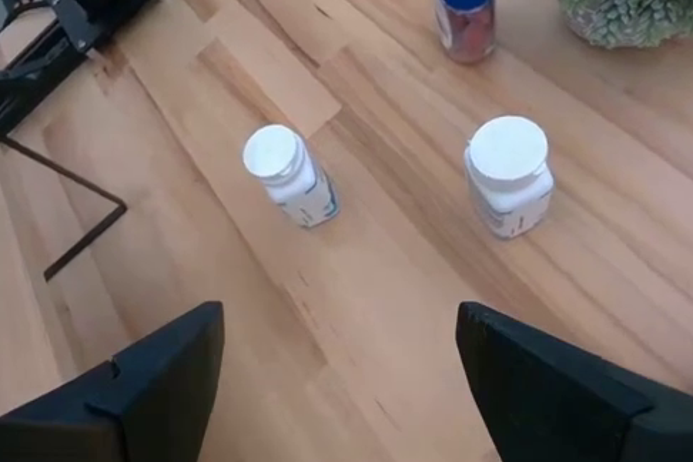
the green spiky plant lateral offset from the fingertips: 170 millimeters right
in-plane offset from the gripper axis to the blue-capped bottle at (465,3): 97 millimeters right; 96 millimeters up
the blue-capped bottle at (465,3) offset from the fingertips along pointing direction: 244 millimeters
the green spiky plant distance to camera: 256 millimeters
